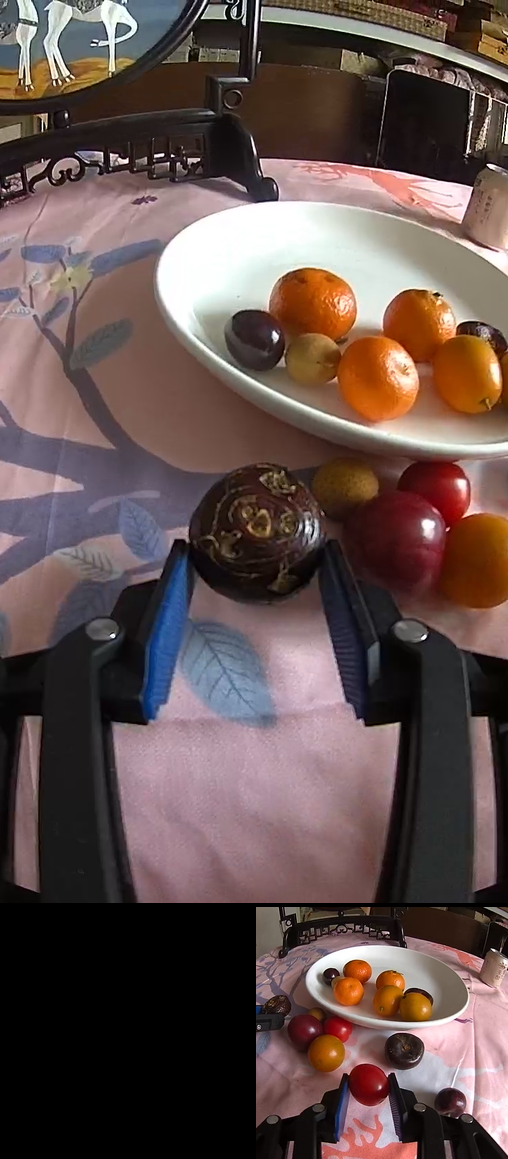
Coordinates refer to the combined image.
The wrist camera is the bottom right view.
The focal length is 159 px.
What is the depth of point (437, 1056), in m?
0.168
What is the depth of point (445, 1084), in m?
0.146
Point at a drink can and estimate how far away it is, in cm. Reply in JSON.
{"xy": [494, 971], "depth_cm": 26.5}
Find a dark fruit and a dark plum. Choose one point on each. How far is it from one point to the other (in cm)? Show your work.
Dark fruit: pixel (404, 1050), depth ≈ 15.1 cm
Dark plum: pixel (450, 1099), depth ≈ 11.3 cm
Offset in the image plane ≈ 5.2 cm
Depth offset = 15.1 - 11.3 = 3.8 cm
Distance = √(offset in the image plane² + depth offset²) = √(5.2² + 3.8²) = 6.4 cm
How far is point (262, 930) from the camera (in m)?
0.851
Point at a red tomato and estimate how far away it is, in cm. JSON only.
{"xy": [369, 1085], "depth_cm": 10.6}
